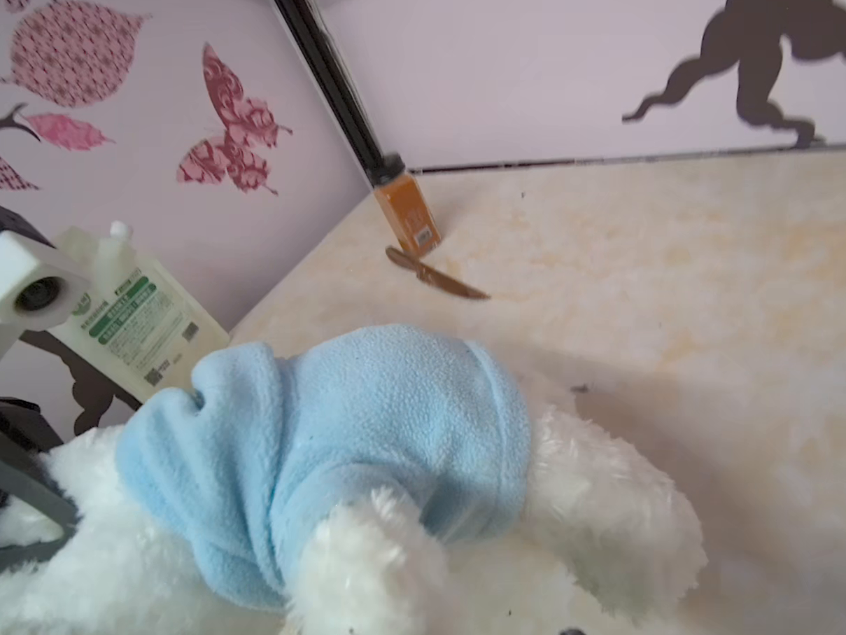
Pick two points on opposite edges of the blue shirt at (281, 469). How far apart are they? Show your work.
Real size ≈ 13.5 cm
Edges: (151, 514), (517, 388)
Apparent size = sqrt((517 - 151)^2 + (514 - 388)^2) = 387 px
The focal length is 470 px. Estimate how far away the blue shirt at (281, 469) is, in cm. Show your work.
Distance = focal length * real size / apparent size = 470 * 13.5 / 387 = 16.4 cm
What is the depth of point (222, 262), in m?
0.713
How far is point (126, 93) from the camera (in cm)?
59.5
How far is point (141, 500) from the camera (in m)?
0.167
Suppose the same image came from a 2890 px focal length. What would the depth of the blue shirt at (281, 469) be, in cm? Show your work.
Distance = focal length * real size / apparent size = 2890 * 13.5 / 387 = 100.8 cm
